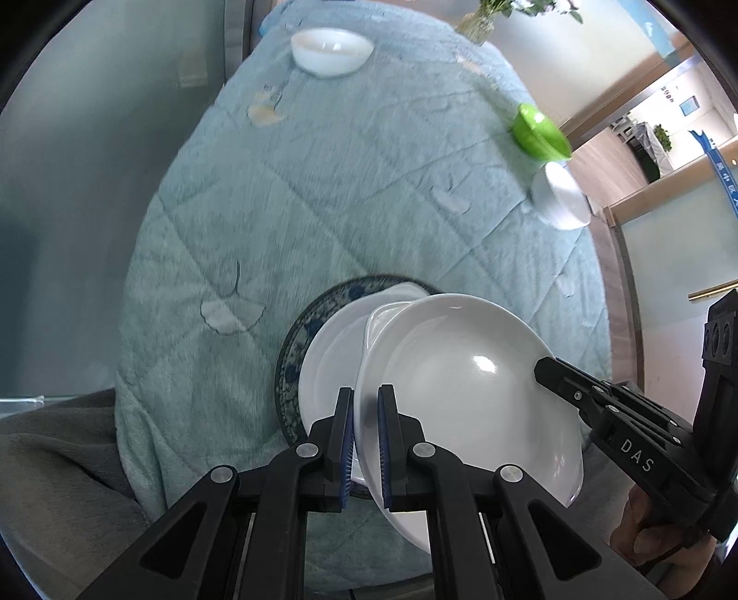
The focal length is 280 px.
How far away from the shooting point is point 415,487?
6.5 centimetres

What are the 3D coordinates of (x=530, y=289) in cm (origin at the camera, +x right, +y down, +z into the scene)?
(18.9, -3.5, 29.9)

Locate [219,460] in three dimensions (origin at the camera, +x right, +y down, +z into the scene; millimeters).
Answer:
(-117, 109, 176)

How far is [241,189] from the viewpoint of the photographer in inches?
8.37

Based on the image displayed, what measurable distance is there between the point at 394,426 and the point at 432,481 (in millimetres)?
26

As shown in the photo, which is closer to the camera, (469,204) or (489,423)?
(489,423)

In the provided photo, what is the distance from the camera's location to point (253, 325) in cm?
20.1

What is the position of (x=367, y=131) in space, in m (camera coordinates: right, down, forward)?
(-0.004, -0.209, 0.267)

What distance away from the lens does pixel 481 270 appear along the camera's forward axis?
279 mm

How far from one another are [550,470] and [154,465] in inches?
11.82

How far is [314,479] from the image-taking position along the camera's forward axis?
68 millimetres

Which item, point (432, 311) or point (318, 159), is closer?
point (432, 311)

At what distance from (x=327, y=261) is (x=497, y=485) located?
0.203m

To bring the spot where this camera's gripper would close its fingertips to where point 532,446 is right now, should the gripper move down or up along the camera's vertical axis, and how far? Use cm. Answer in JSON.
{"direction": "down", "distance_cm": 4.7}

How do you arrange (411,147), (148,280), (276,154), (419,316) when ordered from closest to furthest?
(419,316) < (148,280) < (276,154) < (411,147)

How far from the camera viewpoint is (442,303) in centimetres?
13.7

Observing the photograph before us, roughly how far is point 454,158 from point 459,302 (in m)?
0.252

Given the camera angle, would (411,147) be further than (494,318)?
Yes

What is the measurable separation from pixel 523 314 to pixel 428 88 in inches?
14.05

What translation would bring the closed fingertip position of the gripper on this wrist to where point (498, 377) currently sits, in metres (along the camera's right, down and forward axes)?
(0.074, -0.001, 0.020)

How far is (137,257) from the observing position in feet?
0.584

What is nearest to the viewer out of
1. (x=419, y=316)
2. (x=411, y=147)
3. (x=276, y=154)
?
(x=419, y=316)

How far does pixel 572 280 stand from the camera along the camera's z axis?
330 mm

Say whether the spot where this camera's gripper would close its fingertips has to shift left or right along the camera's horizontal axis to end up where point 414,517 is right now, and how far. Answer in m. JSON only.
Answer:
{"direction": "right", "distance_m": 0.021}

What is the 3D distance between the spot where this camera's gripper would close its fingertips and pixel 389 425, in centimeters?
4.2

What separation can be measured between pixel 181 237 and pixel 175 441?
166 mm

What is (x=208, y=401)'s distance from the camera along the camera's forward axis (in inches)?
7.10
